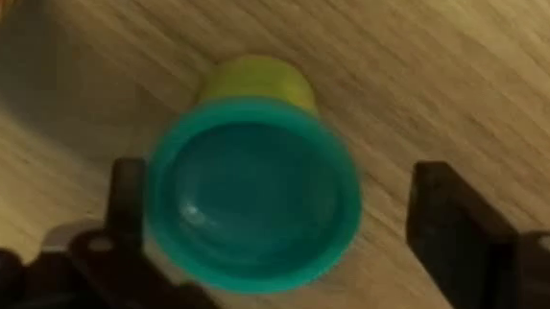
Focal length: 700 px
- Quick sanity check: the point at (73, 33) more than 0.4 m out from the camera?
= no
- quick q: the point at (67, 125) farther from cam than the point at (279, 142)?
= yes
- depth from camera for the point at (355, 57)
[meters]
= 0.212
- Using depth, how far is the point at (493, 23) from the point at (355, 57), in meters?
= 0.039
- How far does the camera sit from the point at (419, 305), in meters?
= 0.255
